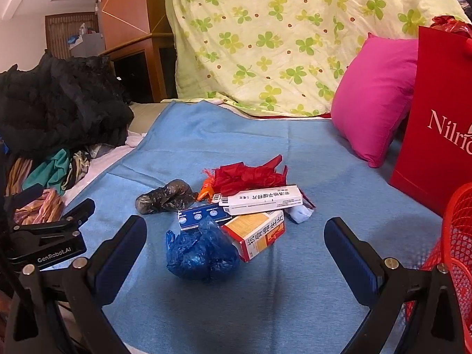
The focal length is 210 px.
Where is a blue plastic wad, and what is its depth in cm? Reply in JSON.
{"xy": [201, 251], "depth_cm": 24.6}
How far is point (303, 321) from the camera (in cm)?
18.8
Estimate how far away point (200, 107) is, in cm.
81.1
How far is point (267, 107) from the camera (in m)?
0.921
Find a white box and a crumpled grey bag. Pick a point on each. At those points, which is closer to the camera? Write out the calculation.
White box: pixel (262, 199), depth ≈ 29.0 cm
Crumpled grey bag: pixel (166, 196), depth ≈ 39.2 cm
Compare the depths: 29.0 < 39.2
Answer: white box
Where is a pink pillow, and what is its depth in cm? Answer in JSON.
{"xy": [369, 97], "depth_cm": 44.1}
